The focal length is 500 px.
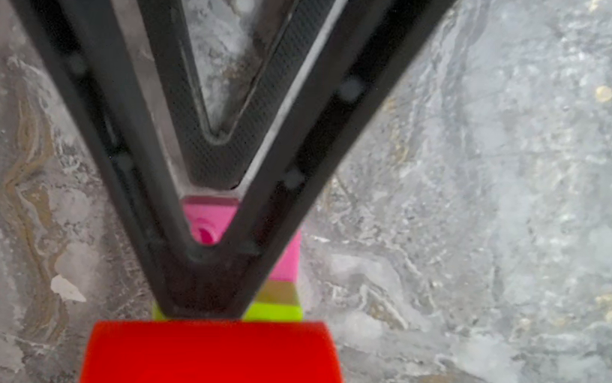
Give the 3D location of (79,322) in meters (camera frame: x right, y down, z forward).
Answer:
(-0.078, 0.042, 0.159)

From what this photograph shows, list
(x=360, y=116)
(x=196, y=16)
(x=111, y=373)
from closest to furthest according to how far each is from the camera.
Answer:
(x=111, y=373) → (x=360, y=116) → (x=196, y=16)

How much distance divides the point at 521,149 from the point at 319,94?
3.93 inches

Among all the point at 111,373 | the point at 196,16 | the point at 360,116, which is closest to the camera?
the point at 111,373

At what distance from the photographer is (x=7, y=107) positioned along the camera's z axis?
15.1 cm

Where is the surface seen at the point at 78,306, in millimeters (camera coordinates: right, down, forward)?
(-78, 36, 158)

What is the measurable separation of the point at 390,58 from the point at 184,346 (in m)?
0.048

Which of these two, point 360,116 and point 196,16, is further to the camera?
point 196,16

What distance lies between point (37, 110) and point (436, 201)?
0.127 meters

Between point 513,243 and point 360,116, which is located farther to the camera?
point 513,243

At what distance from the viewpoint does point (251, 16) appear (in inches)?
6.06

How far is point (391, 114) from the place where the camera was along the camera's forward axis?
0.160m

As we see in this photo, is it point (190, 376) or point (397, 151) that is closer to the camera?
point (190, 376)

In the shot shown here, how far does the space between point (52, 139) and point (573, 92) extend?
154mm

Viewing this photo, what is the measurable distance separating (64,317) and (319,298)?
0.284ft

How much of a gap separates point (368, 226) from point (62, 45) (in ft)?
0.354

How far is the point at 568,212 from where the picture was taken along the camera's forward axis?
0.166m

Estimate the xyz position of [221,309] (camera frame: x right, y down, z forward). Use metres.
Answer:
(-0.019, 0.024, 0.106)

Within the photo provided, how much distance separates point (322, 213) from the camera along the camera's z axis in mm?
161

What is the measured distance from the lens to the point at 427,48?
6.24 inches

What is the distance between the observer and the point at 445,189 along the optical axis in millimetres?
163

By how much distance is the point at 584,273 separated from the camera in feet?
0.550

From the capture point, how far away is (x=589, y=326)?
16.9 centimetres
